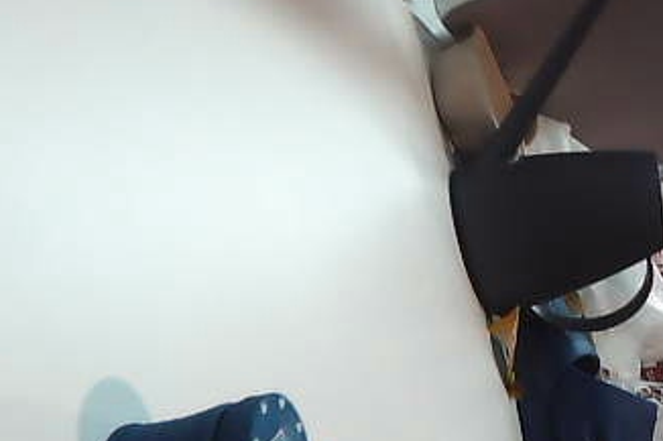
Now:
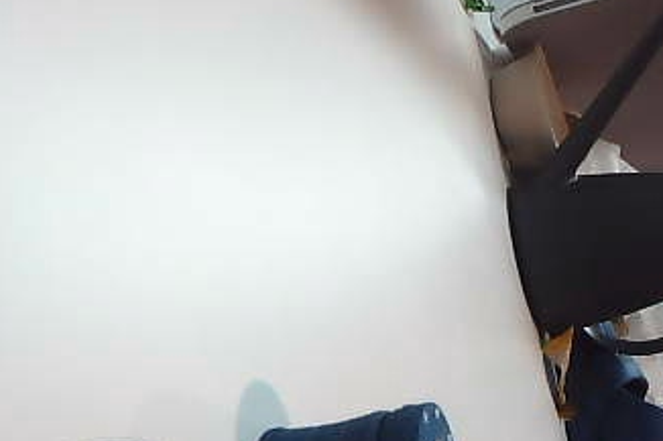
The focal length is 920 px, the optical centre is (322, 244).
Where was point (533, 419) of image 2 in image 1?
[472, 400]
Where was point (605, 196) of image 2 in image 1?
[542, 176]
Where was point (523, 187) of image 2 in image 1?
[466, 170]
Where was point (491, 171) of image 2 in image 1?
[430, 155]
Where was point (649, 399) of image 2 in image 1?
[605, 375]
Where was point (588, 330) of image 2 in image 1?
[536, 309]
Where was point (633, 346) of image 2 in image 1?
[582, 323]
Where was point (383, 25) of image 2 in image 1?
[288, 14]
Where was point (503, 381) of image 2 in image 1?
[436, 364]
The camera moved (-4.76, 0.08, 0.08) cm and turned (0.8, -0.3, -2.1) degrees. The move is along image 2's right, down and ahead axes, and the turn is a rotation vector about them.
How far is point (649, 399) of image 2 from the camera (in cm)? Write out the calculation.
In image 1: (605, 375)
Lens distortion: small
Without the rotation = (605, 375) rotated by (-0.8, 0.3, 2.1) degrees = (606, 399)
Parallax in x = 606 - 649 = -43 px
Pixels from centre = 606 - 322 = 284 px
Depth = (focal length * move right - pixels from centre * move ahead) / parallax = (920 * (-4.76) - 284 * 0.08) / (-43) = (-4379.2 - 22.72) / (-43) = -4401.92 / (-43) = 102.4 cm
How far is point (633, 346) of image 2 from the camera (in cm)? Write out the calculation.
In image 1: (582, 323)
Lens distortion: small
Without the rotation = (582, 323) rotated by (-0.8, 0.3, 2.1) degrees = (584, 346)
Parallax in x = 584 - 633 = -49 px
Pixels from centre = 584 - 322 = 262 px
Depth = (focal length * move right - pixels from centre * move ahead) / parallax = (920 * (-4.76) - 262 * 0.08) / (-49) = (-4379.2 - 20.96) / (-49) = -4400.16 / (-49) = 89.8 cm
